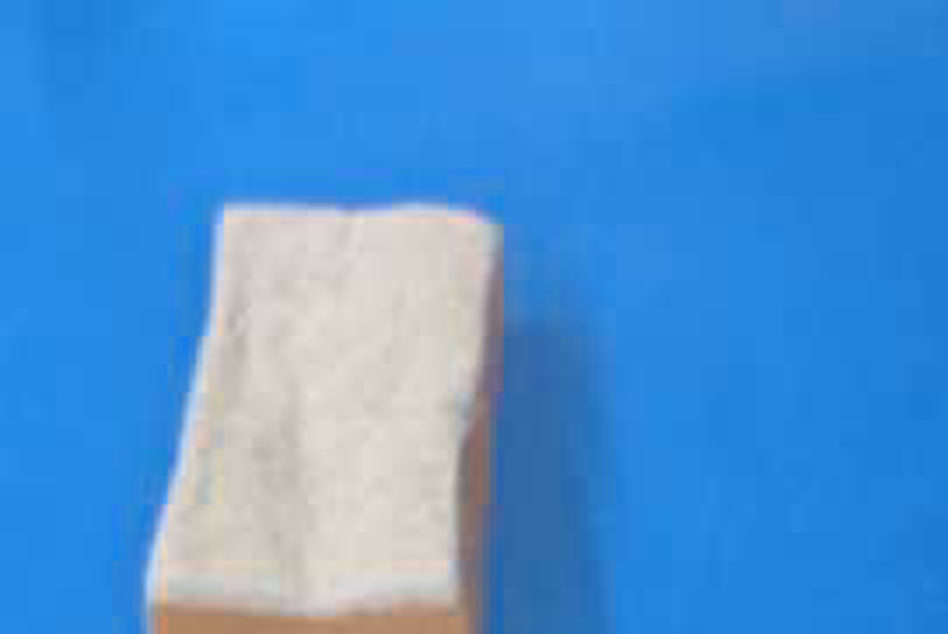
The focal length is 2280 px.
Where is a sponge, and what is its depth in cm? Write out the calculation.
Location: (323, 446)
Edge pixels: (181, 446), (491, 465)
Size in the image = sqrt((491 - 181)^2 + (465 - 446)^2) = 311 px
True size: about 5.8 cm
Depth = focal length * true size / size in the image = 2280 * 5.8 / 311 = 42.5 cm
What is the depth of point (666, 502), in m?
0.43
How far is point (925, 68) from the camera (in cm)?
49.7
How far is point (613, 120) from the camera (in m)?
0.50
